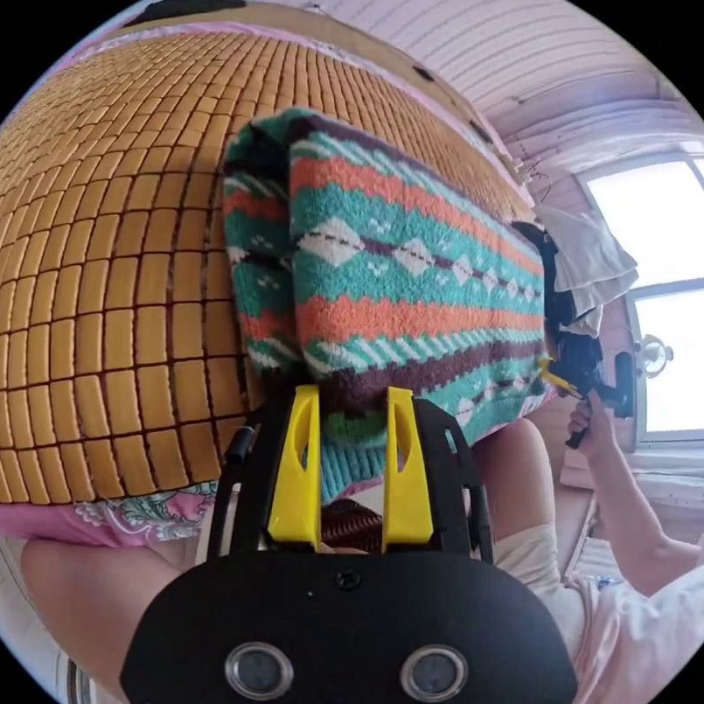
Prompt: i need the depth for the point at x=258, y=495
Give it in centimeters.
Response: About 6.4 centimeters from the camera.

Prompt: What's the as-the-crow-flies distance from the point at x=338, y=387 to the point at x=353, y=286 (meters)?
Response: Close to 0.050 meters.

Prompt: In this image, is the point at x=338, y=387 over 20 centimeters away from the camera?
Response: nope

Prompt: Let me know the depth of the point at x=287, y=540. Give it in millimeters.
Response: Maybe 54 millimeters.

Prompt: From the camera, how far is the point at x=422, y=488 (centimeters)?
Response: Estimated at 6.8 centimeters.

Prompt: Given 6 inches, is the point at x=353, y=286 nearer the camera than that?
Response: yep

